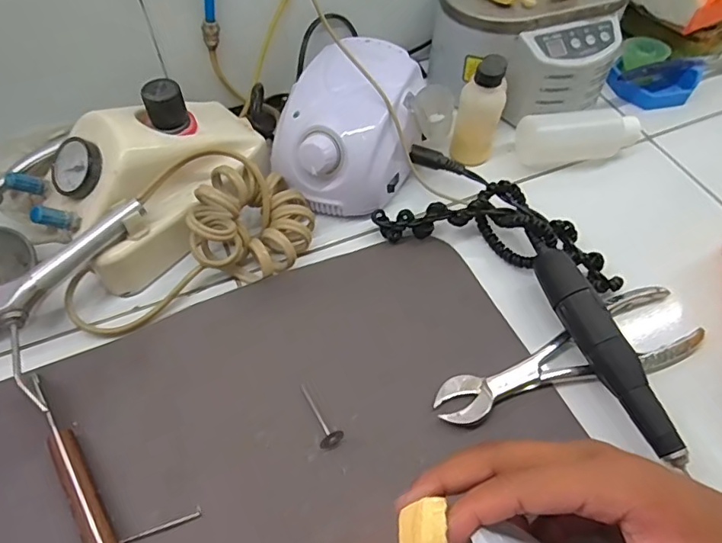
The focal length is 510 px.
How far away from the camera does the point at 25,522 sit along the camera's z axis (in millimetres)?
283

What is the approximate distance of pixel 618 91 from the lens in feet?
1.675

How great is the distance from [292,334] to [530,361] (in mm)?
163

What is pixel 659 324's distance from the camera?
465mm

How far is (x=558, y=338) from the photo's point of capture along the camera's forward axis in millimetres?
353

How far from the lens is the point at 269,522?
0.283 meters

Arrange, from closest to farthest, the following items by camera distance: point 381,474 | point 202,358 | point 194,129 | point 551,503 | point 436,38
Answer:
point 551,503 → point 381,474 → point 202,358 → point 194,129 → point 436,38

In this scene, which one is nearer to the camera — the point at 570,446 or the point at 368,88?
the point at 570,446

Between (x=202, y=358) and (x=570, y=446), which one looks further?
(x=202, y=358)

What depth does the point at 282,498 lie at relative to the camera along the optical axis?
291 millimetres

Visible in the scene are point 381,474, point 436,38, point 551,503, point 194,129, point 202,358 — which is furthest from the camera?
point 436,38

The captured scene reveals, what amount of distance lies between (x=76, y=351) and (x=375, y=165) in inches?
9.87

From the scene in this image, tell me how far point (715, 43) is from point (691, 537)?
51.6 cm

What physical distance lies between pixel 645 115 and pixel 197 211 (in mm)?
446

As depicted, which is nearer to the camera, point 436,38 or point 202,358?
point 202,358

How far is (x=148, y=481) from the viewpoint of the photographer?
29.6 centimetres

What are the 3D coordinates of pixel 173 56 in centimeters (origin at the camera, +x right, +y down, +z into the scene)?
(-16.4, -18.7, 44.3)

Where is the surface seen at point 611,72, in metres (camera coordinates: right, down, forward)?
(0.253, -0.200, 0.512)

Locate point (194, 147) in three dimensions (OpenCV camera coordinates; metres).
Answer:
(-0.120, -0.089, 0.367)

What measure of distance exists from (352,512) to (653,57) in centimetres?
51.8

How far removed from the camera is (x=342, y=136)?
1.239 feet

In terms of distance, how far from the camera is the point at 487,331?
14.13 inches

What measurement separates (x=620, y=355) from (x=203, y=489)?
0.262 m
